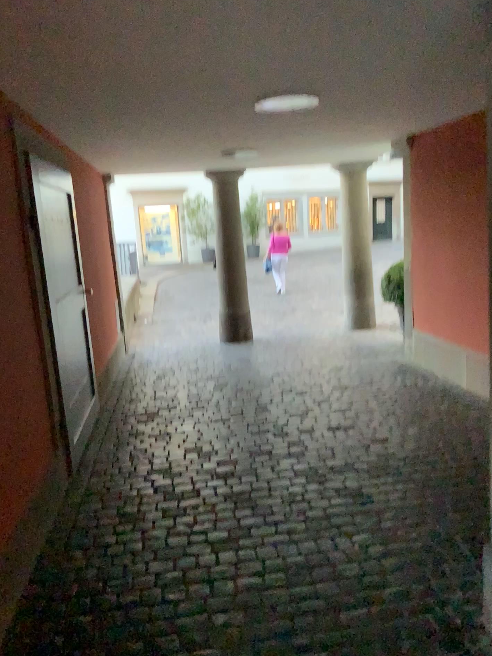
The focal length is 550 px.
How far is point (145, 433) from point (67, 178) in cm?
181

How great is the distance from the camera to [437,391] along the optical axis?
13.8ft

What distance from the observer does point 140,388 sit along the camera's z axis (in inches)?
193

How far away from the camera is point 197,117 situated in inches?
156

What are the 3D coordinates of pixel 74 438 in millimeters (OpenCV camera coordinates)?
(-1134, 734, 3673)

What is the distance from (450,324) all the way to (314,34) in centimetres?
322

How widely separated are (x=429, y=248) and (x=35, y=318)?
3361mm

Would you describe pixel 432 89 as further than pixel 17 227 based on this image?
Yes

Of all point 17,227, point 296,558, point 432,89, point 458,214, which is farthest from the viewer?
point 458,214

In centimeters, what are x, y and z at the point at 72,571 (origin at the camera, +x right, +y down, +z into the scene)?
(-71, 100, 227)

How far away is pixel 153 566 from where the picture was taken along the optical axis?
2273mm

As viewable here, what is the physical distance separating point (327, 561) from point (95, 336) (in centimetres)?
327

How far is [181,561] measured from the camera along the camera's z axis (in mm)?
2293

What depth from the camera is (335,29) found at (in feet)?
7.04

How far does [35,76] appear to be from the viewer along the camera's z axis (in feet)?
8.23

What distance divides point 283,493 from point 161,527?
64cm

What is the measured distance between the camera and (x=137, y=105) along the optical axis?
11.0 ft

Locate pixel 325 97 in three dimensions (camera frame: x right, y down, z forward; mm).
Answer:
(501, -1459, 3487)

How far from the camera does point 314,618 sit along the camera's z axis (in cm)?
190

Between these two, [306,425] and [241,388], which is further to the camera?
[241,388]

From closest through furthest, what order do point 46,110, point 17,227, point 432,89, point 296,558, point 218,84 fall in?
point 296,558, point 17,227, point 218,84, point 46,110, point 432,89

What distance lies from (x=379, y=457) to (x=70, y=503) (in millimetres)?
1699
